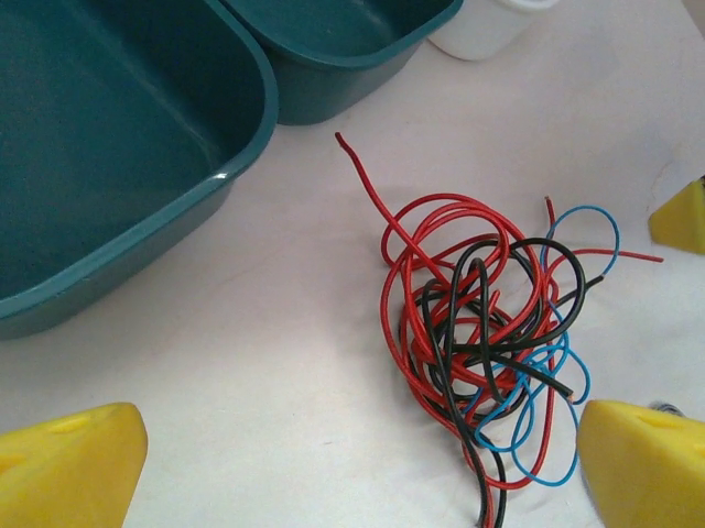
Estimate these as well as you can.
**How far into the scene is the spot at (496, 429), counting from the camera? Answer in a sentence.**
The distance from the camera to the spot at (496, 429) is 23.2cm.

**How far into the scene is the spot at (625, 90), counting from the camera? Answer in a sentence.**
The distance from the camera to the spot at (625, 90) is 42.4cm.

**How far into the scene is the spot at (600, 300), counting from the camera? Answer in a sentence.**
The distance from the camera to the spot at (600, 300) is 30.1cm.

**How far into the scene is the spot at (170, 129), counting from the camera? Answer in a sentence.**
The distance from the camera to the spot at (170, 129) is 21.8cm.

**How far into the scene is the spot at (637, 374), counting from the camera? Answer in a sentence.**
The distance from the camera to the spot at (637, 374) is 28.9cm.

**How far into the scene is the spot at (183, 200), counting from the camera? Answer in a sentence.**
The distance from the camera to the spot at (183, 200) is 14.2cm.

